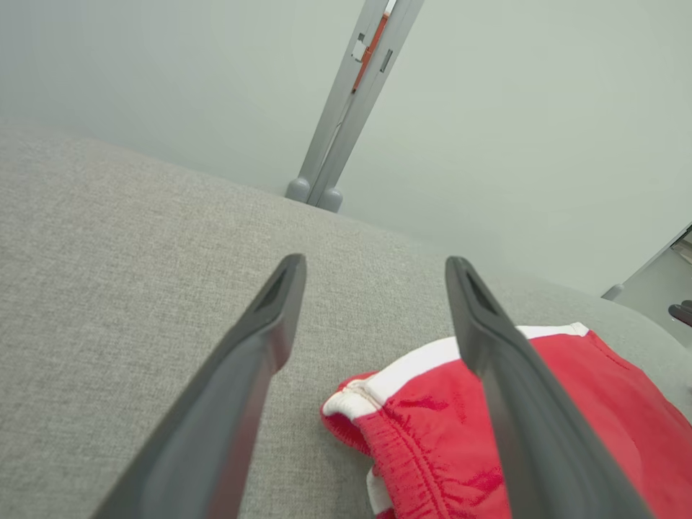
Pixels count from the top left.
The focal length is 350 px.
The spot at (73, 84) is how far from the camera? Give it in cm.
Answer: 50.5
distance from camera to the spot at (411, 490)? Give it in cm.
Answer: 13.9
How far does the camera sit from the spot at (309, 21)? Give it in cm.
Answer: 49.1
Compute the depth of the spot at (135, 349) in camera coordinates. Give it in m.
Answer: 0.169
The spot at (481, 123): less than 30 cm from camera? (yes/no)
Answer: No.
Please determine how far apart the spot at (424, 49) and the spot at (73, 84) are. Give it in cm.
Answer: 52.4
